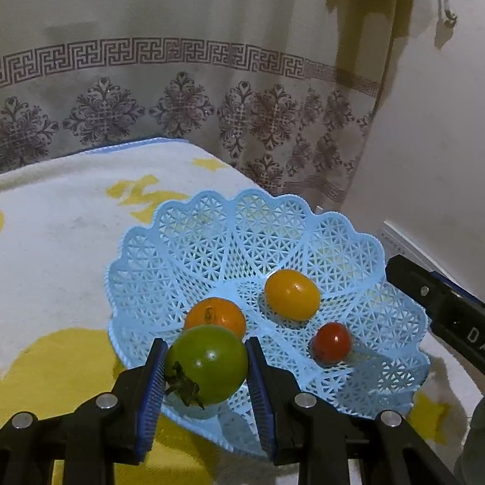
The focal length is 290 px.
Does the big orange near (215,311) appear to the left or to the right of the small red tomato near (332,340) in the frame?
Left.

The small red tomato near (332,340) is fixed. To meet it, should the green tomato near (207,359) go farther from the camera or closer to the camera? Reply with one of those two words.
Farther.

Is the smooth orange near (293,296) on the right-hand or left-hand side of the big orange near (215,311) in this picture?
Right.

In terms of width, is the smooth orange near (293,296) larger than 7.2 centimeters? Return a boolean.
False

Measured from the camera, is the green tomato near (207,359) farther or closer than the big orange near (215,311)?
Closer.

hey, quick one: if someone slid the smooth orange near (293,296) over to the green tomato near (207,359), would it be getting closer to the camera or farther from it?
Closer.

